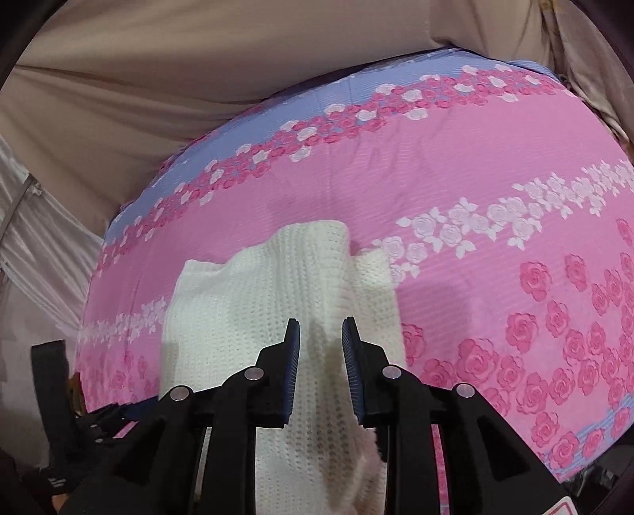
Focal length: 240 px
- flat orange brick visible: no
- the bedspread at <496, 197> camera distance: 7.7 in
